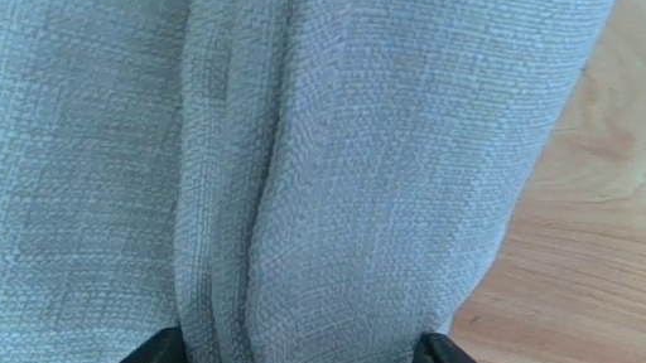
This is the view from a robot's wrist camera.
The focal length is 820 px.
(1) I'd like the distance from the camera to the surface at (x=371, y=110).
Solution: 124 millimeters from the camera.
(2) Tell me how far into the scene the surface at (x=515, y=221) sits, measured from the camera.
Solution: Estimated at 162 millimeters.
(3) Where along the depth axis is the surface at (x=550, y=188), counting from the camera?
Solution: It's 160 millimeters away.
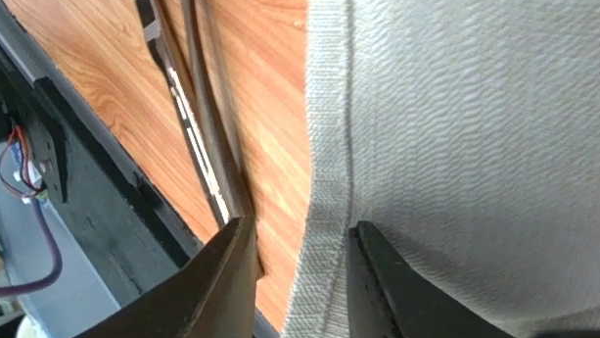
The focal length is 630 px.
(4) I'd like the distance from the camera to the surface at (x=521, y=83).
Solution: 112 millimeters from the camera.
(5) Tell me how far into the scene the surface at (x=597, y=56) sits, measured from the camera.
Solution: Estimated at 103 millimeters.
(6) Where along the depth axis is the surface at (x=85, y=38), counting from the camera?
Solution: It's 339 millimeters away.
